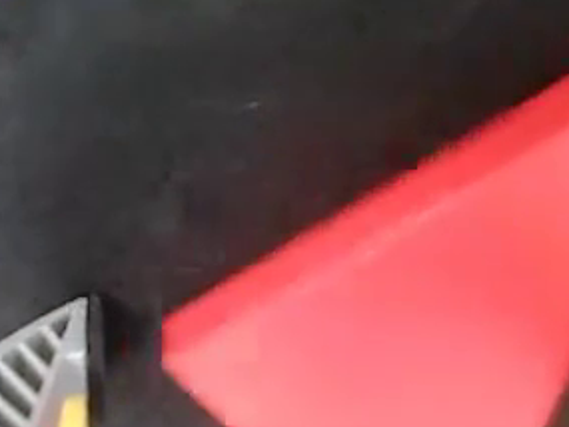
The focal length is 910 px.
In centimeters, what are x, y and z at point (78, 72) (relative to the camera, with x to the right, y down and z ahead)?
(-2.1, -1.5, 9.4)

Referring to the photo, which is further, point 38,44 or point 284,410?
point 284,410

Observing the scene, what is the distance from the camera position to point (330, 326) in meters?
0.110

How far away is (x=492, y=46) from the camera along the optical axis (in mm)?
98

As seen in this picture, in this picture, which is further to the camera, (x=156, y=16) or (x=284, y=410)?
(x=284, y=410)

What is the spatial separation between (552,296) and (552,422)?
0.027m

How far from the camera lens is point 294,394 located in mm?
115

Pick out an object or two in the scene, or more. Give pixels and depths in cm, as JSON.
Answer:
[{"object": "red triangle", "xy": [462, 322], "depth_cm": 11.2}]

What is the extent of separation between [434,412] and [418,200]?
0.103 feet

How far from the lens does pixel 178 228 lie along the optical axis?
0.349ft

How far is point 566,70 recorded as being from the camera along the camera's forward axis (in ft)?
0.331

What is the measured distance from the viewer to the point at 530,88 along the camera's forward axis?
0.101m

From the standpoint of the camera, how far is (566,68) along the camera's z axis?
0.331 ft

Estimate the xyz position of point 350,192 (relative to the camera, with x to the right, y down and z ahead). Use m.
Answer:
(0.007, -0.002, 0.106)

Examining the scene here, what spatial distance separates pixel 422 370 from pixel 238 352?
0.023 m

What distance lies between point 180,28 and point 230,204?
0.023 metres

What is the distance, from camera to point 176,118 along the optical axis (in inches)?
3.86
